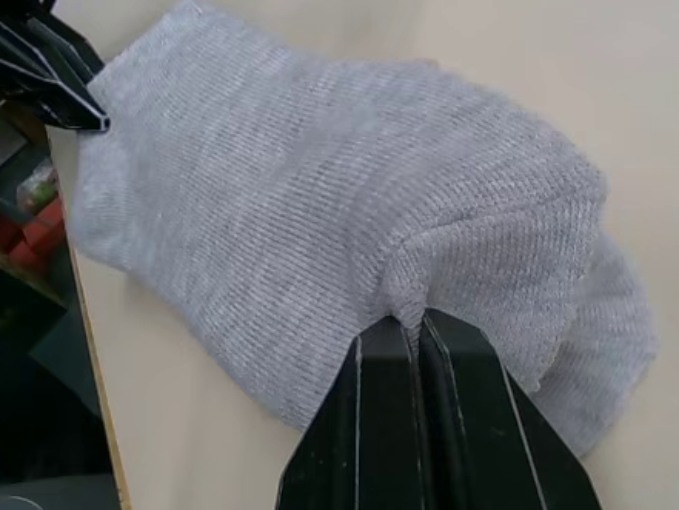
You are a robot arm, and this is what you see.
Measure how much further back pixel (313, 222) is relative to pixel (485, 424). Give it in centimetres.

6.2 cm

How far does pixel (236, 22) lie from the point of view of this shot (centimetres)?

19.7 cm

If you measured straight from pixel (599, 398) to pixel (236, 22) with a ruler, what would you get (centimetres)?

15.5 cm

